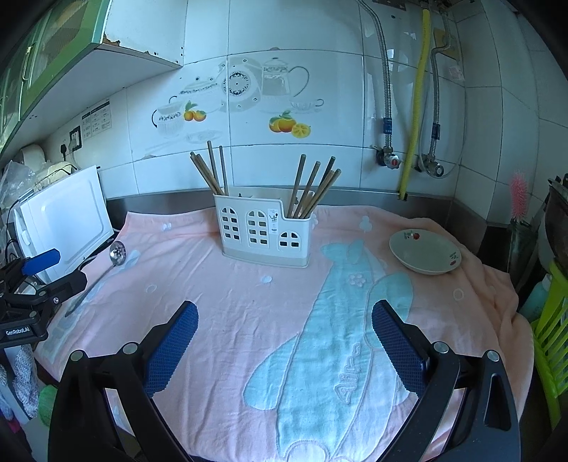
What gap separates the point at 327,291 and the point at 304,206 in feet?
0.516

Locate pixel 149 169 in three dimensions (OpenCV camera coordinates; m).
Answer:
(-0.397, -0.214, 0.532)

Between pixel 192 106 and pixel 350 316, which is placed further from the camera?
pixel 192 106

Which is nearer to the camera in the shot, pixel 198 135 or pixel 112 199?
pixel 198 135

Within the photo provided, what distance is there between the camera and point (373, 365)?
24.3 centimetres

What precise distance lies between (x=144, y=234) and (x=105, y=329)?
13.95 inches

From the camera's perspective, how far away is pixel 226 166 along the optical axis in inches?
20.78

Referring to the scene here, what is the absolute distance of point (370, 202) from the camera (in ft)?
1.716

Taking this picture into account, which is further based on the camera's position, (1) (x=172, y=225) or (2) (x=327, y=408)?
(1) (x=172, y=225)

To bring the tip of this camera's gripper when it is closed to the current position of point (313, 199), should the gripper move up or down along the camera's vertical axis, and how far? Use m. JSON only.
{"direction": "up", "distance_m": 0.103}

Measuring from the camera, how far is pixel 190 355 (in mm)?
259

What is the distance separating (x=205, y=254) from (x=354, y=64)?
0.581 m

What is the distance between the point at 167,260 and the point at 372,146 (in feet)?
1.847

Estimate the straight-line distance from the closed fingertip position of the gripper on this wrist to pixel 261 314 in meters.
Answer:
0.222

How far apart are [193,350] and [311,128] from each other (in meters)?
0.510

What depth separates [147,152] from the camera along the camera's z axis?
0.506m

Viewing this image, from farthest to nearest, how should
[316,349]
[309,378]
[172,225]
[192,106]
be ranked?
[172,225], [192,106], [316,349], [309,378]

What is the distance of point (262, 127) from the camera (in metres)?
0.474

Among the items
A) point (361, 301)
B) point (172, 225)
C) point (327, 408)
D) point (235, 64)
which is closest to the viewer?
point (327, 408)

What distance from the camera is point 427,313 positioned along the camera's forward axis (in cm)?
30.1

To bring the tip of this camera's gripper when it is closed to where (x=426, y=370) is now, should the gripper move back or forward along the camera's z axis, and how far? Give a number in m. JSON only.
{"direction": "back", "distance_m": 0.073}

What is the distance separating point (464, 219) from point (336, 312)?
46.4 centimetres

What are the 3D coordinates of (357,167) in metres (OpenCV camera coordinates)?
(0.187, -0.188, 0.509)

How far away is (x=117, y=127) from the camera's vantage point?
1.499 ft

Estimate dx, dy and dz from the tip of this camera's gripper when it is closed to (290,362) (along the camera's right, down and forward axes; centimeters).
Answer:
(0.9, 12.3, 13.0)

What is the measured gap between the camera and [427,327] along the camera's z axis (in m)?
0.279

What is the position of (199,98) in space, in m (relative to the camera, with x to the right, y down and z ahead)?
(-0.211, -0.359, 0.434)
